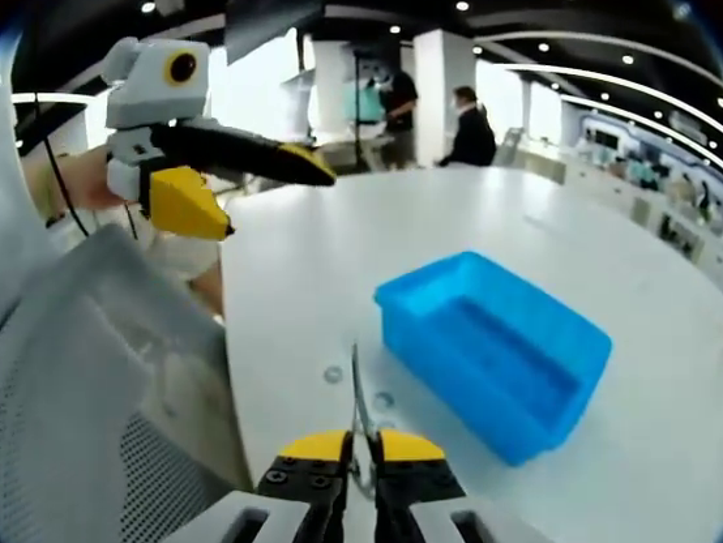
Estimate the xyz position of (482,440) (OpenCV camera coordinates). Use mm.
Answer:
(82, 112, 148)

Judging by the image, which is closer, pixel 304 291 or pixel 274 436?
pixel 274 436

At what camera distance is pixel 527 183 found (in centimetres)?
81.2

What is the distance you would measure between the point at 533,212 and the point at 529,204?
0.066 metres

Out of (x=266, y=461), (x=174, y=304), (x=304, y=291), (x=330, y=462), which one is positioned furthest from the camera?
(x=304, y=291)

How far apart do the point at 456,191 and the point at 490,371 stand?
55.2 centimetres

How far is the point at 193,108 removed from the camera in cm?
15.6

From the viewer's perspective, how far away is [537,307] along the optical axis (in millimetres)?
204

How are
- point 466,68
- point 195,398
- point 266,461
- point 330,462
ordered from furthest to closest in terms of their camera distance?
point 466,68 > point 195,398 > point 266,461 > point 330,462

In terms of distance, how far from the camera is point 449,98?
3.157 m

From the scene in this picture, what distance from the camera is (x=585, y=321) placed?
0.542 ft

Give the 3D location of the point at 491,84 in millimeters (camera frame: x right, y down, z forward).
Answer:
(2195, -3271, 3570)

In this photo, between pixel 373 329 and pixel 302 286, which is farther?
pixel 302 286

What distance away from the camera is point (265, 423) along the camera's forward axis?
16.7 centimetres

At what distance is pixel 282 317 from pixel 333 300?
0.184 feet

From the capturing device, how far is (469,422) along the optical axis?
0.515ft

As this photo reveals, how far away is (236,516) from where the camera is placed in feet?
0.130

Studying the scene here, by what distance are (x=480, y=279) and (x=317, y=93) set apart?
13.586 ft

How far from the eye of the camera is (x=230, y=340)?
0.786ft

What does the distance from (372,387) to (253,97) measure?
4084 mm

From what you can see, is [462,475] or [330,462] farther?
[462,475]

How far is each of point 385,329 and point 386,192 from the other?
18.81 inches

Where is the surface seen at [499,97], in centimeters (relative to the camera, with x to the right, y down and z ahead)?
(238.6, -312.1, 372.4)
